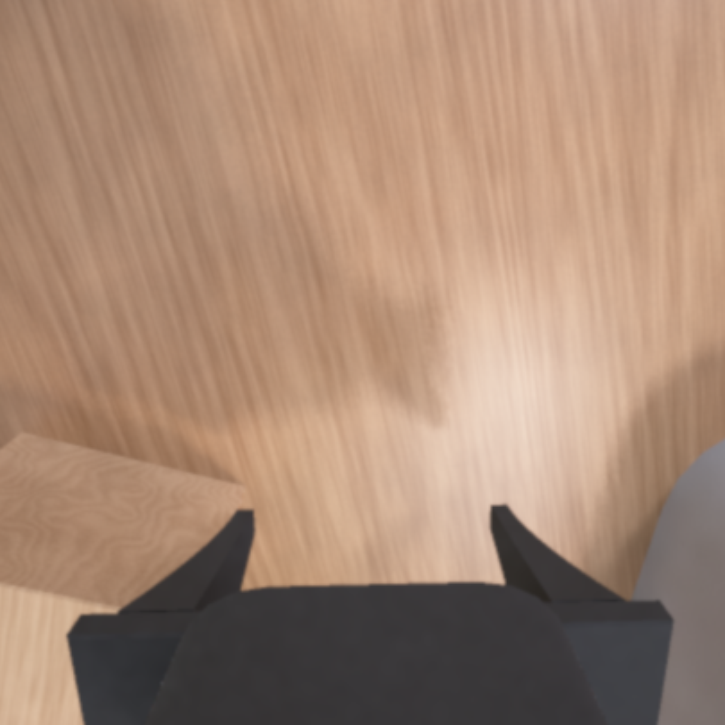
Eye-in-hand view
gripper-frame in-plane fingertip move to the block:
0.071m left, 0.006m down
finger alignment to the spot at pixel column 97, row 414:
0.074m left, 0.016m up
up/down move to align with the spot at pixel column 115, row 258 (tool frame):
0.057m up
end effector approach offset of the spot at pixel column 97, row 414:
0.032m
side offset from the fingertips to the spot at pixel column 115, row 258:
0.063m left
